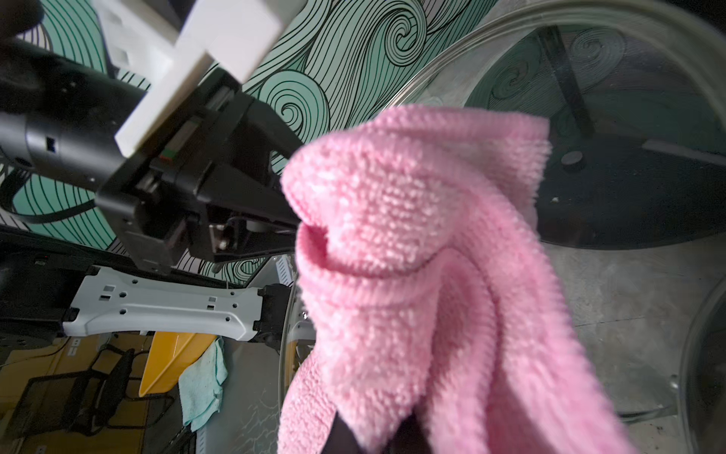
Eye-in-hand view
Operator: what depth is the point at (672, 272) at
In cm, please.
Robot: Looks like 25.2 centimeters.
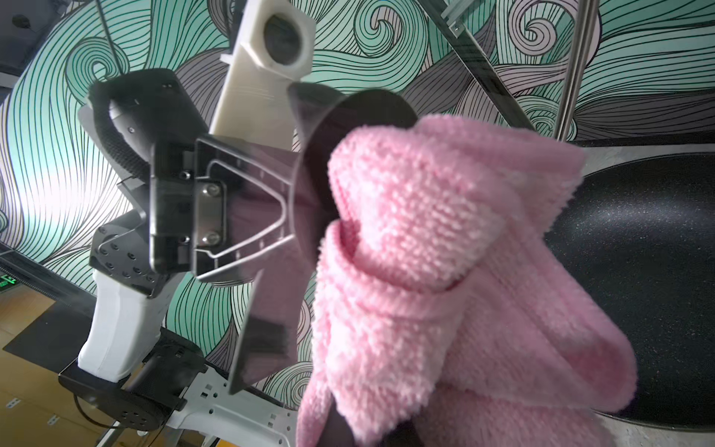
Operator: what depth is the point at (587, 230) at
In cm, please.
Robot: Looks like 39.8 centimeters.
